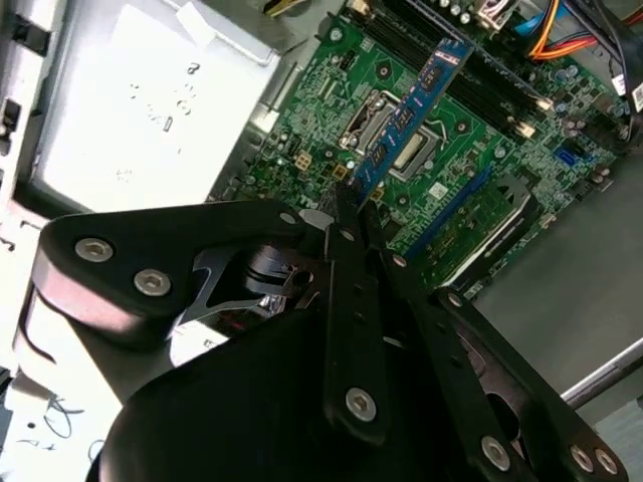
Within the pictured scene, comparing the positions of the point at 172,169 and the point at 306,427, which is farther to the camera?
the point at 172,169

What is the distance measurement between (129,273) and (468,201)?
0.29m

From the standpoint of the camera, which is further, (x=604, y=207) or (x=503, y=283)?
(x=503, y=283)

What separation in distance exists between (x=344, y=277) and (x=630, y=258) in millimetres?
268

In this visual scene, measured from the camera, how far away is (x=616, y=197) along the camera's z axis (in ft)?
0.99

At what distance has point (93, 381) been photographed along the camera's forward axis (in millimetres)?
69

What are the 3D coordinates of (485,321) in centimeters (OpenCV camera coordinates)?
(4.9, 2.5, 11.8)

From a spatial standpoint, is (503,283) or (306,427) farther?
(503,283)

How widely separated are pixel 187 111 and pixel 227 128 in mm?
18

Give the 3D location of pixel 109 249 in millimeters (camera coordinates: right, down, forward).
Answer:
(-41, 2, 77)

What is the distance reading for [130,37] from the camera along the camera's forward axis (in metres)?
0.16

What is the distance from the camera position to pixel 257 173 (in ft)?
1.11

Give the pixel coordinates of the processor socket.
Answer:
(407, 151)

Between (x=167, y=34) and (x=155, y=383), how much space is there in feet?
0.48

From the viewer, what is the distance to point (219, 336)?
0.22 metres

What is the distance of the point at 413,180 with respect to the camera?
333 millimetres

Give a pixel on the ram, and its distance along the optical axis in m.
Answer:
(412, 111), 0.151 m

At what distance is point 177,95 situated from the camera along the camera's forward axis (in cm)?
17.1

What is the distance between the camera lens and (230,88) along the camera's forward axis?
0.17 m
